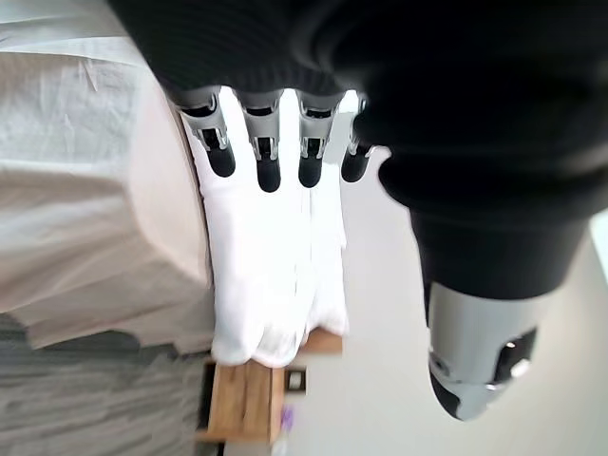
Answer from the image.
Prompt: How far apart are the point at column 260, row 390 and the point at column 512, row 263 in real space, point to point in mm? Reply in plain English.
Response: The distance is about 1710 mm.

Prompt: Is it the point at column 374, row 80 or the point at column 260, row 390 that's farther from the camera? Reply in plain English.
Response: the point at column 260, row 390

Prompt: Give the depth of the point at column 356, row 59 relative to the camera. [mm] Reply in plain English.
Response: Depth: 61 mm.

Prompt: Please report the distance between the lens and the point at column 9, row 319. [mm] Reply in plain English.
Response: 685 mm.

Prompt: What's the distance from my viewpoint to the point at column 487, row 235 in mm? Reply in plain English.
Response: Somewhere near 67 mm.

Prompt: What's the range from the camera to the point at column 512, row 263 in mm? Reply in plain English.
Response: Looks like 69 mm.

